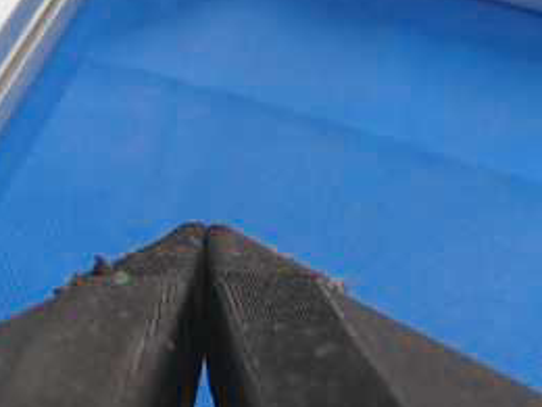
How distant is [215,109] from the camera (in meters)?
0.307

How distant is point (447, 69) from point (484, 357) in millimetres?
83

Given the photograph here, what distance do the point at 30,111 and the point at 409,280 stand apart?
0.313 ft

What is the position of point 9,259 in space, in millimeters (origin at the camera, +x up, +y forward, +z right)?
(-12, 274, -55)

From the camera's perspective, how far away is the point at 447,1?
0.339 m

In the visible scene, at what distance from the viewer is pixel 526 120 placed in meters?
0.313

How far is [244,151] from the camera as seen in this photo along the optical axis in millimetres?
300

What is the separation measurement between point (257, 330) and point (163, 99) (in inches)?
8.32

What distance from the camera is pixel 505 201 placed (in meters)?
0.296

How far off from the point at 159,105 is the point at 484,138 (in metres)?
0.075

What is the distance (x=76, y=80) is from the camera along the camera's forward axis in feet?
1.018

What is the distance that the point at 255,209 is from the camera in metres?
0.288

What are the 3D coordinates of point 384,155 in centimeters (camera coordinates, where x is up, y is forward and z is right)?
(1.1, 30.2, 2.6)

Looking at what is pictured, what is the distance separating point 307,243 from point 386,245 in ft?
0.056

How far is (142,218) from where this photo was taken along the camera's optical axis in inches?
11.19

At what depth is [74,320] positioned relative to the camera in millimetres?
102

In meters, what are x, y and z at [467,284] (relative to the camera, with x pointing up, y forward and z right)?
(-0.017, 0.280, 0.041)
